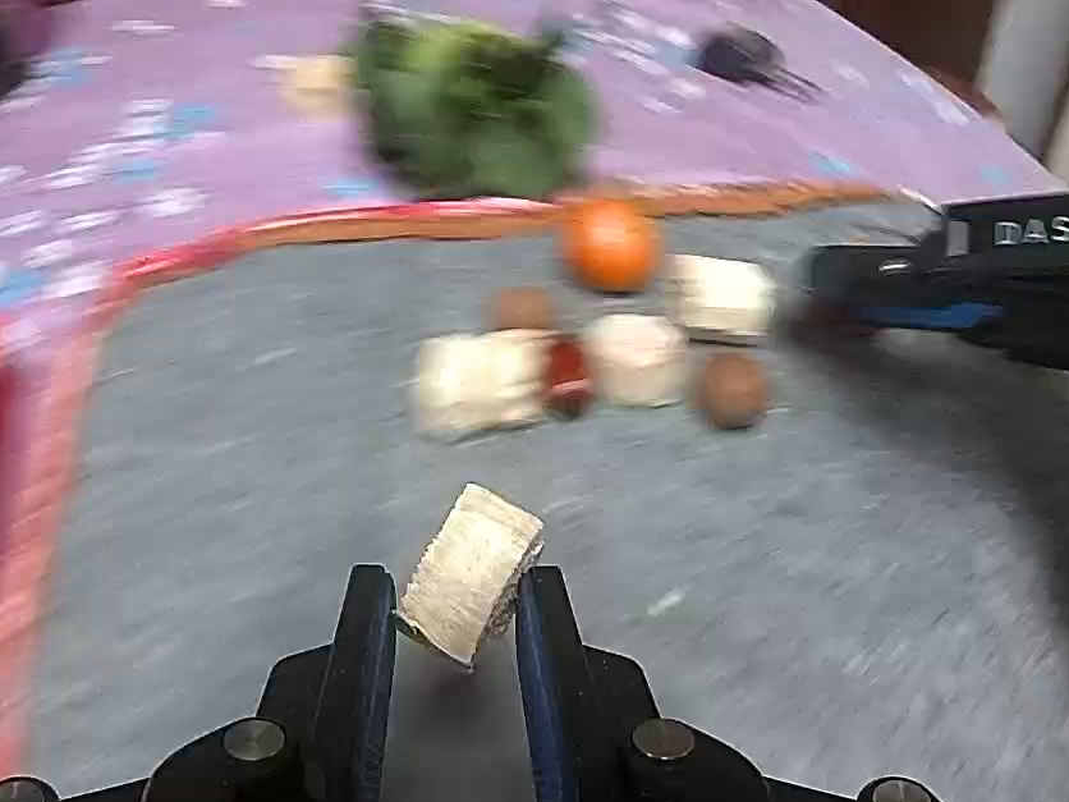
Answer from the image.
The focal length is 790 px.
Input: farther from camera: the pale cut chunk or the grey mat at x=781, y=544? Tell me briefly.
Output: The grey mat, by depth.
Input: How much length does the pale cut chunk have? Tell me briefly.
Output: It comes to about 1.0 inches.
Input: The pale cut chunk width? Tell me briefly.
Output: My estimate is 0.6 inches.
